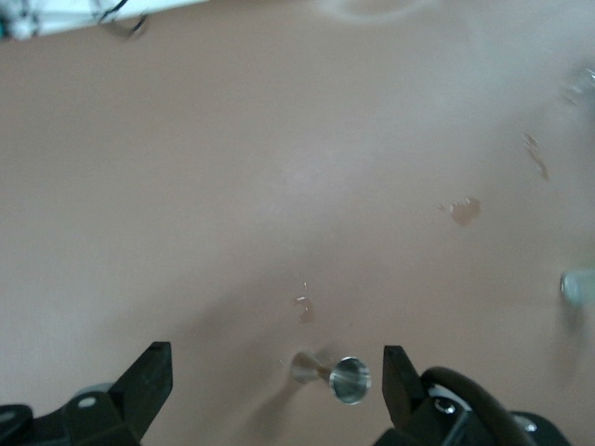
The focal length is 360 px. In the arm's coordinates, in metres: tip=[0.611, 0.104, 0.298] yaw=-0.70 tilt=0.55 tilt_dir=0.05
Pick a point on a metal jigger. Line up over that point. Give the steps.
Metal jigger: at (348, 380)
Where the gripper would land: (191, 343)
Gap right in the picture ≈ 0.160 m
Gap up in the picture ≈ -0.043 m
Picture right, in the arm's axes = (cos(yaw), sin(yaw)) = (cos(-0.70), sin(-0.70)) = (0.765, -0.644)
Picture up, in the arm's axes = (-sin(yaw), cos(yaw)) = (0.644, 0.765)
Move = gap right × picture right + gap up × picture up = 0.160 × (0.765, -0.644) + (-0.043) × (0.644, 0.765) = (0.095, -0.136) m
New position = tip + move = (0.611, 0.104) + (0.095, -0.136) = (0.706, -0.032) m
Length of the move = √(0.095² + (-0.136)²) = 0.166 m
Lined up already (within 0.02 m)? 0.166 ≥ 0.02, so no
